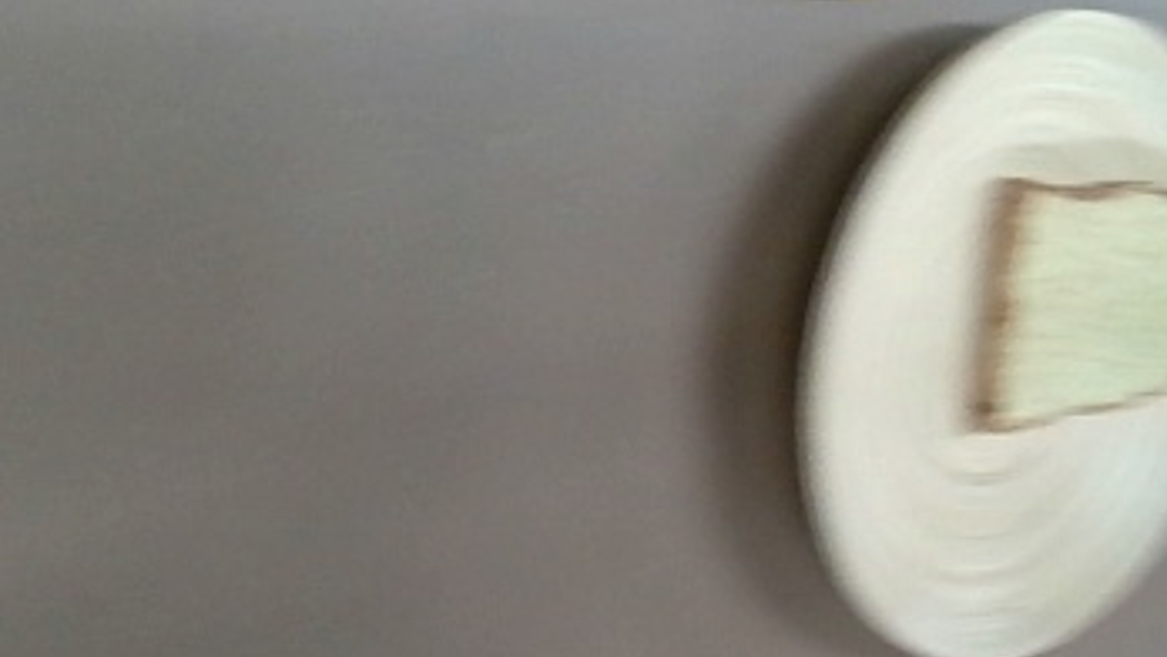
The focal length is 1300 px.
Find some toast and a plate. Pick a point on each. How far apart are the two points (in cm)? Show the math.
Toast: at (1101, 300), depth ≈ 61.9 cm
Plate: at (1007, 544), depth ≈ 64.7 cm
Offset across the image ≈ 12.3 cm
Depth offset = 64.7 − 61.9 = 2.8 cm
Straight-line distance = √(offset across the image² + depth offset²) = √(12.3² + 2.8²) = 12.6 cm
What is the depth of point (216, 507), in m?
0.422
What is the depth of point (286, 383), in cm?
42.6
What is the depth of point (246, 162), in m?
0.401
